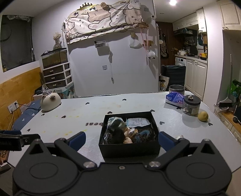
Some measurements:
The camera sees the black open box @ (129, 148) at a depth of 331 millimetres.
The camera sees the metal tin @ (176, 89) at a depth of 723 millimetres.
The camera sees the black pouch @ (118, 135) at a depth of 366 millimetres.
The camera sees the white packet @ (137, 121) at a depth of 457 millimetres.
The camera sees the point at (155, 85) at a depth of 1431 millimetres.
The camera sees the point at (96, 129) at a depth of 511 millimetres.
